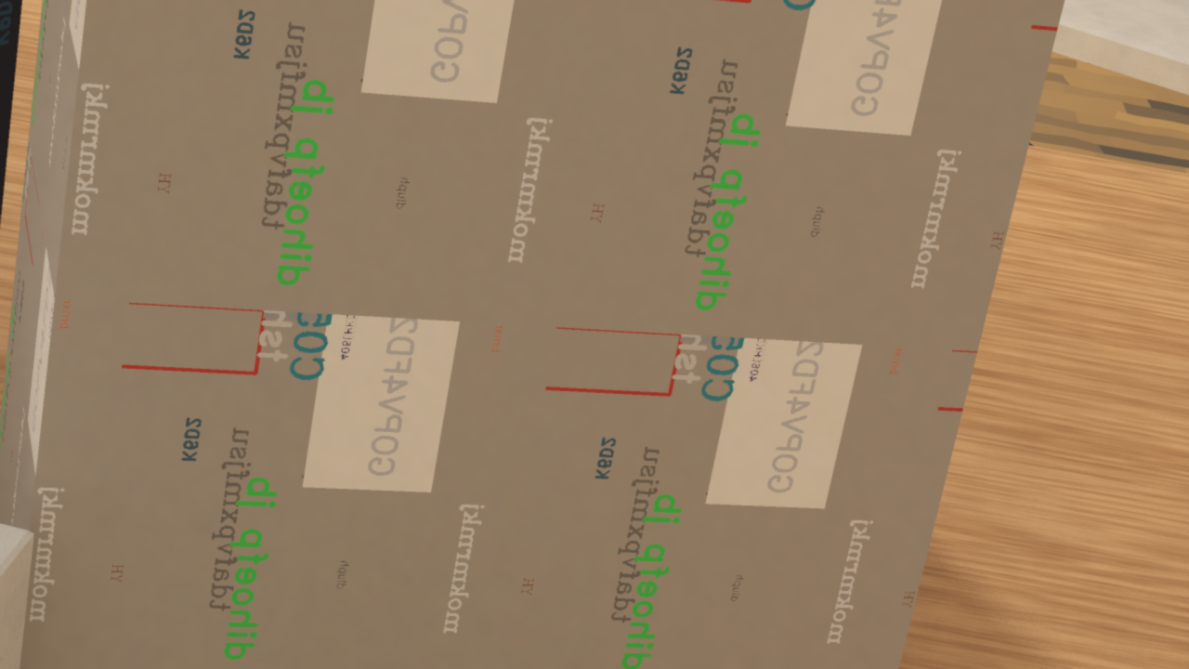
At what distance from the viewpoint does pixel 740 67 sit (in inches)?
18.22

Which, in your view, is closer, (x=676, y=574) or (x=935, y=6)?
(x=935, y=6)

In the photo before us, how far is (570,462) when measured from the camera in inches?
19.18

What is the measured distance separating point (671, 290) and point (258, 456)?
0.070 meters

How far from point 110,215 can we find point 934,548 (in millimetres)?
276

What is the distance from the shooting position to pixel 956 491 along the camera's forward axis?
0.702 meters

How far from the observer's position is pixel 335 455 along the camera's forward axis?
18.77 inches

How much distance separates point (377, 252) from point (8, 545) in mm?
72

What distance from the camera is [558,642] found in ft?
1.648

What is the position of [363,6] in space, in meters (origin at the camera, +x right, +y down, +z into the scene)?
(-0.034, -0.048, 0.444)

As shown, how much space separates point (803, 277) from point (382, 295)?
0.224 ft

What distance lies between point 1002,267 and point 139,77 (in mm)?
433

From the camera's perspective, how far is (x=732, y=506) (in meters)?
0.498

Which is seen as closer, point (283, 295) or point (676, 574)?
point (283, 295)

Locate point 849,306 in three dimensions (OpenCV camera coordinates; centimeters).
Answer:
(4.1, -0.5, 48.6)

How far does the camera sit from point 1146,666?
641 mm

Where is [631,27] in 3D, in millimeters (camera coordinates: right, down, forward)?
(6, -46, 456)

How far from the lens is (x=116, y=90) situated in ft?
1.448

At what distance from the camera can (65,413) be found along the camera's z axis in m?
0.463
